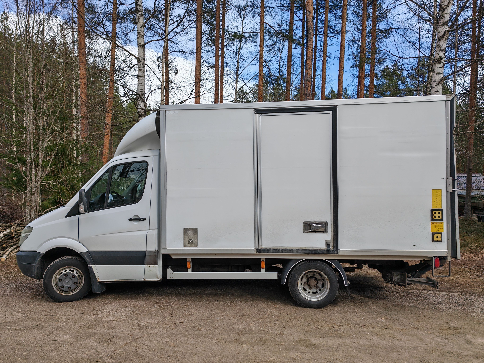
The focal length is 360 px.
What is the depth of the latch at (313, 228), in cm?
492.4
